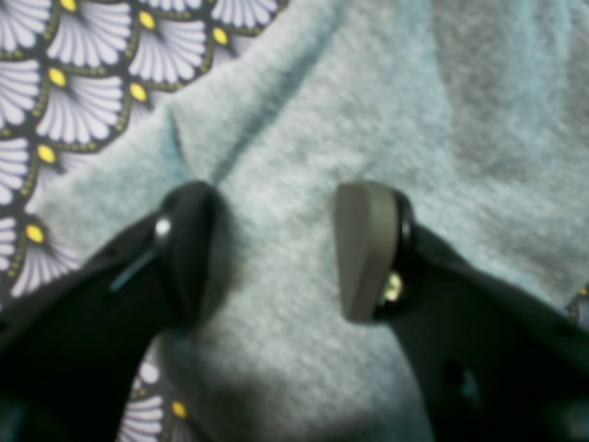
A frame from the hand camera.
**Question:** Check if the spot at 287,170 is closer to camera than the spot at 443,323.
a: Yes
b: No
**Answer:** b: No

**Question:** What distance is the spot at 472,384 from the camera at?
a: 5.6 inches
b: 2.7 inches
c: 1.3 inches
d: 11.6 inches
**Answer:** b: 2.7 inches

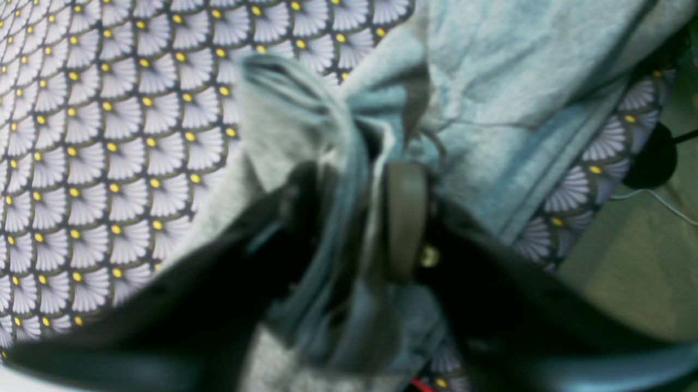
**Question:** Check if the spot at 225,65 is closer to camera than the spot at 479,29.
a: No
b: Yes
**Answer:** a: No

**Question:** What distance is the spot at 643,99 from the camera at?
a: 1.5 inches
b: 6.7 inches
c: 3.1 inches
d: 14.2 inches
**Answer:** b: 6.7 inches

